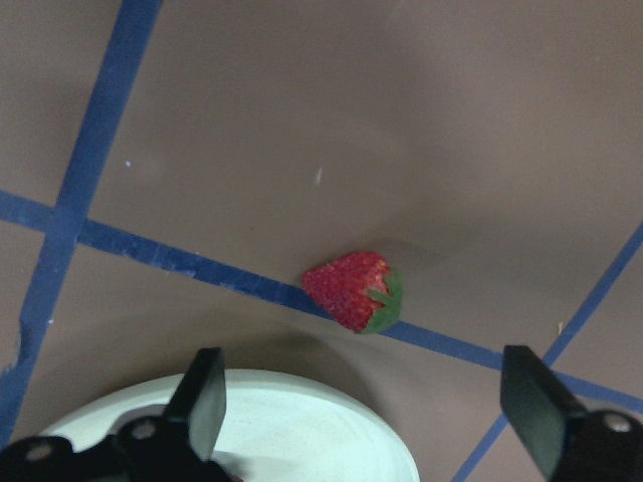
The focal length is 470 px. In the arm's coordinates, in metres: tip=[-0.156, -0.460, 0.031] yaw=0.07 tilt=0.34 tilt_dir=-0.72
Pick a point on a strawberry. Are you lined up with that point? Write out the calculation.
Strawberry: pixel (354, 291)
Spot straight below the gripper: (352, 330)
Error right in the image ≈ 0.002 m
Error up in the image ≈ 0.015 m
Image right, in the arm's axes = (cos(yaw), sin(yaw)) = (cos(0.07), sin(0.07)) = (0.998, 0.070)
Image up, in the arm's axes = (-sin(yaw), cos(yaw)) = (-0.070, 0.998)
Move = error right × image right + error up × image up = 0.002 × (0.998, 0.070) + 0.015 × (-0.070, 0.998) = (0.001, 0.015) m
Target = tip + move = (-0.156, -0.460) + (0.001, 0.015) = (-0.155, -0.445) m
Length of the move = √(0.001² + 0.015²) = 0.015 m
Lined up (within 0.02 m)? 0.015 < 0.02, so yes
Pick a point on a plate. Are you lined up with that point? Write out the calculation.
Plate: pixel (291, 427)
Spot straight below the gripper: (352, 330)
Error right in the image ≈ -0.022 m
Error up in the image ≈ -0.062 m
Image right, in the arm's axes = (cos(yaw), sin(yaw)) = (cos(0.07), sin(0.07)) = (0.998, 0.070)
Image up, in the arm's axes = (-sin(yaw), cos(yaw)) = (-0.070, 0.998)
Move = error right × image right + error up × image up = -0.022 × (0.998, 0.070) + (-0.062) × (-0.070, 0.998) = (-0.018, -0.063) m
Target = tip + move = (-0.156, -0.460) + (-0.018, -0.063) = (-0.174, -0.523) m
Length of the move = √((-0.018)² + (-0.063)²) = 0.066 m
Lined up (within 0.02 m)? 0.066 ≥ 0.02, so no
